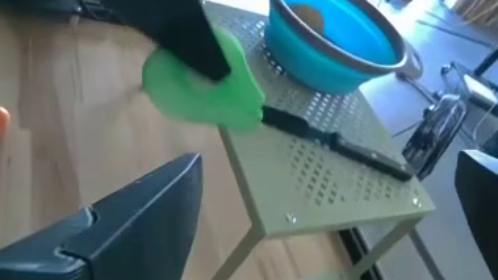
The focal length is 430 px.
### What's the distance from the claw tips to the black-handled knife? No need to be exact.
About 32 cm.

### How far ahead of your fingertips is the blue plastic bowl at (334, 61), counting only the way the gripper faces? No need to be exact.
About 34 cm.

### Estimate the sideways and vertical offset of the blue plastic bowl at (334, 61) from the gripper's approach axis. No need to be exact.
Right: 3 cm, then down: 7 cm.

